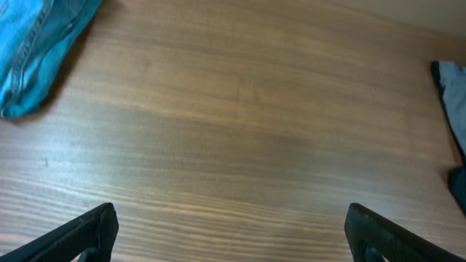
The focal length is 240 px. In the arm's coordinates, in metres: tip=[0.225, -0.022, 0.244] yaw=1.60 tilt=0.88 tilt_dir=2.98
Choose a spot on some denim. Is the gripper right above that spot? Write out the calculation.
Denim: pixel (42, 24)
Going straight down, the gripper lands at: (192, 226)
Offset right in the image ≈ -0.230 m
Offset up in the image ≈ 0.257 m
Image right, in the arm's axes = (cos(yaw), sin(yaw)) = (cos(1.60), sin(1.60)) = (-0.029, 1.000)
Image up, in the arm's axes = (-sin(yaw), cos(yaw)) = (-1.000, -0.029)
Move = offset right × image right + offset up × image up = -0.230 × (-0.029, 1.000) + 0.257 × (-1.000, -0.029) = (-0.250, -0.237) m
New position = tip + move = (0.225, -0.022) + (-0.250, -0.237) = (-0.025, -0.259) m
Length of the move = √((-0.250)² + (-0.237)²) = 0.344 m
Lined up (within 0.02 m)? 0.344 ≥ 0.02, so no
